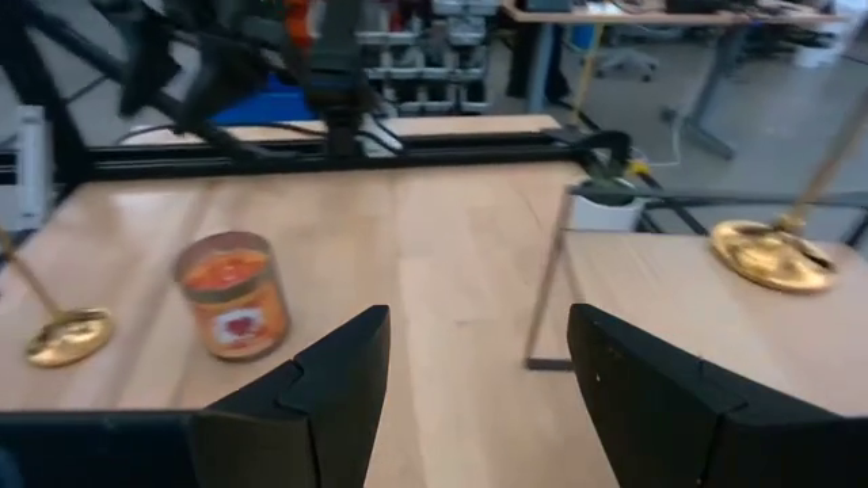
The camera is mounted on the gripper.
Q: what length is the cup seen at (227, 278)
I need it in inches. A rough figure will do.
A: 4 in
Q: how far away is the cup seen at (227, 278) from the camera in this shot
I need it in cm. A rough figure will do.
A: 36 cm
